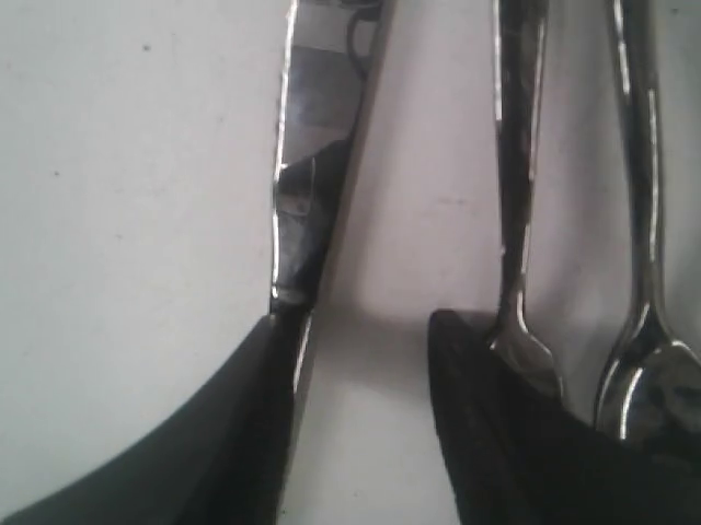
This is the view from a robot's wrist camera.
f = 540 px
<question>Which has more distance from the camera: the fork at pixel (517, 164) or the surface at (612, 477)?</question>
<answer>The fork at pixel (517, 164), it's more distant.</answer>
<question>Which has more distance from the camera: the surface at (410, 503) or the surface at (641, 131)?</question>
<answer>The surface at (410, 503), it's more distant.</answer>
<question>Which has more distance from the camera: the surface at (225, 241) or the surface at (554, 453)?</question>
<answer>The surface at (225, 241), it's more distant.</answer>
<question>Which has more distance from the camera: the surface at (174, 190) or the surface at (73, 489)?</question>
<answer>The surface at (174, 190), it's more distant.</answer>
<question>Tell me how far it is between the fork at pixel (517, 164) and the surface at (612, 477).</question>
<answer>About 5.7 cm, straight-line.</answer>
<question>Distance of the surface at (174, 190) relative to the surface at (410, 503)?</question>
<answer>Approximately 9.8 cm.</answer>
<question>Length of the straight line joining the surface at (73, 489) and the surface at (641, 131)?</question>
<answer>Estimated: 10.4 cm.</answer>
